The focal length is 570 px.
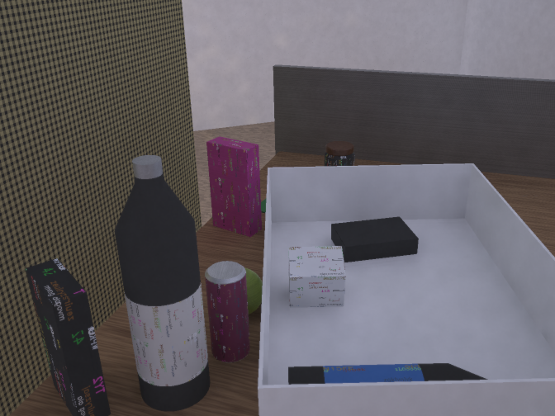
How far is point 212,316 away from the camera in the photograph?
750 millimetres

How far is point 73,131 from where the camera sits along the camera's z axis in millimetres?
1153

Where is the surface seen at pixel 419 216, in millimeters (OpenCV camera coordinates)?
(288, 17, 1148)

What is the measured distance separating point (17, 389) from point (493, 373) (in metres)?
0.860

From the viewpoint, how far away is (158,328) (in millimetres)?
648

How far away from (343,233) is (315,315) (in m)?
0.214

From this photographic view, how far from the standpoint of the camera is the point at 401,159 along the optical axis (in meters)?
1.438

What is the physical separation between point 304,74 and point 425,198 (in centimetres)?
49.3

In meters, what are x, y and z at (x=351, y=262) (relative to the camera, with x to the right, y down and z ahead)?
(0.130, 0.097, 1.003)

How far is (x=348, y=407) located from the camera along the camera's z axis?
0.576 m

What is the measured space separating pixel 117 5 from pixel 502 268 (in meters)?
0.942

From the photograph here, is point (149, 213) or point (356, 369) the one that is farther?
point (356, 369)

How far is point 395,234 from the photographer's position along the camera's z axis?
1024mm

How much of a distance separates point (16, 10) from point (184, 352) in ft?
2.221

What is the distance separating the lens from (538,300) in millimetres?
819

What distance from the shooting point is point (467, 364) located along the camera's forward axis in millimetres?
758

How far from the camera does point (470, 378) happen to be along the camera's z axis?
0.638 m

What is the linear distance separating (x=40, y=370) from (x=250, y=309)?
1.811ft

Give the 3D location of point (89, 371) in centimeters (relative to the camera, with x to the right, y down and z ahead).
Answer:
(-21.5, 18.8, 66.0)
